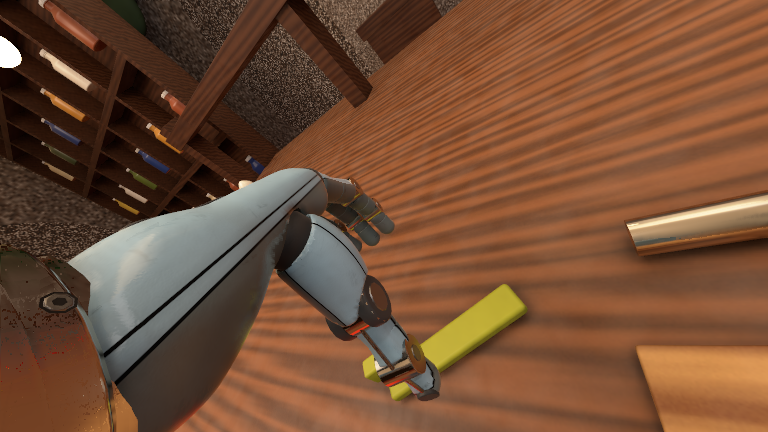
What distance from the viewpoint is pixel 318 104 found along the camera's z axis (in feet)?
8.636

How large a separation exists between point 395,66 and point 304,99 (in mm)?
1845

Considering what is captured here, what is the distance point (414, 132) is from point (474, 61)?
0.700 ft

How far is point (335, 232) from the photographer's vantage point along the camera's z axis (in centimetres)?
11.2

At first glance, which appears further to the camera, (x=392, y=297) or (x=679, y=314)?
(x=392, y=297)

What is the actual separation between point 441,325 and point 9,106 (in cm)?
311.7

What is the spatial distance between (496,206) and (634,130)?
0.474 ft

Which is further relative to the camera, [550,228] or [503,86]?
[503,86]

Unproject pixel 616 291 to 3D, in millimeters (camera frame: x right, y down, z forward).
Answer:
(172, 56, 199)

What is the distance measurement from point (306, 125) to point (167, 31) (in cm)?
135.7

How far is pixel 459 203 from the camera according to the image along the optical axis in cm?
36.4

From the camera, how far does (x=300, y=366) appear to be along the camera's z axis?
37.8cm

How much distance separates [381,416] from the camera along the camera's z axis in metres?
0.260

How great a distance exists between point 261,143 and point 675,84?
6.057ft

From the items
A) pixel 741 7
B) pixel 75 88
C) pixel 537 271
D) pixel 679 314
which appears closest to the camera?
pixel 679 314

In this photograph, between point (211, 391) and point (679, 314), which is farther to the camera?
point (679, 314)

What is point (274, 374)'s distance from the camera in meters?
0.406

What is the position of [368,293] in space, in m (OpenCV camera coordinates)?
(-0.007, 0.034, 0.118)

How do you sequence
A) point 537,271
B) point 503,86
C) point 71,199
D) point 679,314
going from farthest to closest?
1. point 71,199
2. point 503,86
3. point 537,271
4. point 679,314

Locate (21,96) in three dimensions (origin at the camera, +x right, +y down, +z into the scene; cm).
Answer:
(-231.7, -76.4, 172.2)

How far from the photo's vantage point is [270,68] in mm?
2443

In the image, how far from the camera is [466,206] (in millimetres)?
352

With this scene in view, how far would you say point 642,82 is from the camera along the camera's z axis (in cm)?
29.0
